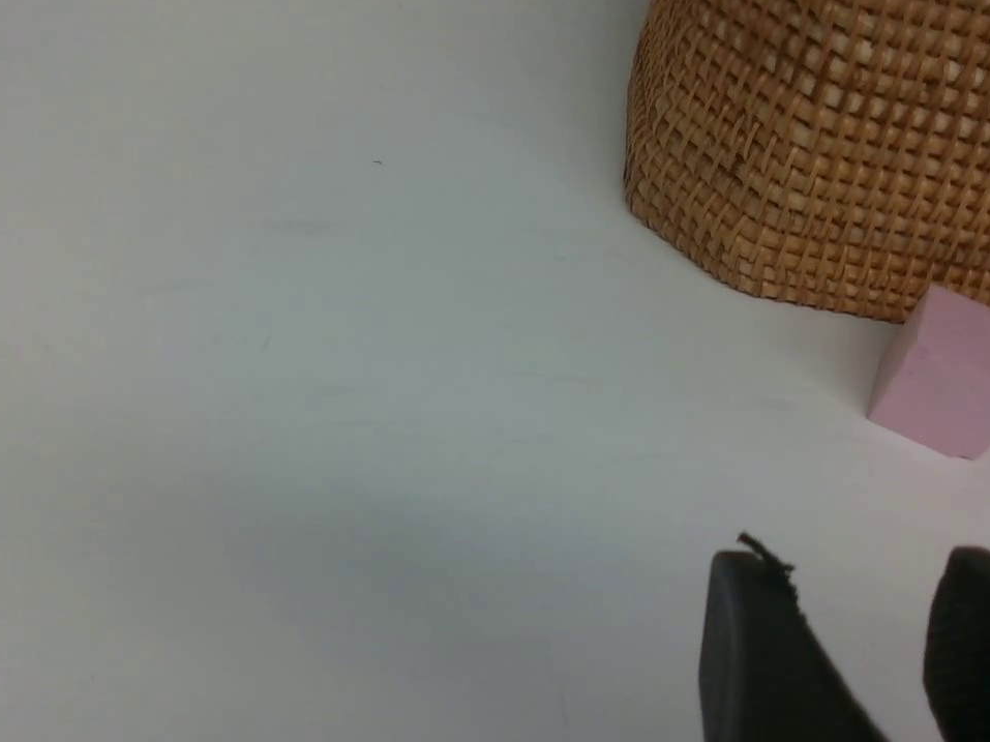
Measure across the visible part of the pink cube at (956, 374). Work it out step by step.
Real size ≈ 4.7 cm
Opposite edges: (924, 446), (987, 306)
Size in pixels = sqrt((987 - 924)^2 + (446 - 306)^2) = 154 px
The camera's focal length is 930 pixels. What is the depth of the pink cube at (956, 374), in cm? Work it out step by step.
Depth = focal length * real size / size in pixels = 930 * 4.7 / 154 = 28.4 cm
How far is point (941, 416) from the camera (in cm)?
28.5
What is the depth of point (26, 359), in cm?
25.9
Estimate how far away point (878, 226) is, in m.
0.306
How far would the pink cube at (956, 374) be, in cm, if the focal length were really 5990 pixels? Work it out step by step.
Depth = focal length * real size / size in pixels = 5990 * 4.7 / 154 = 182.8 cm
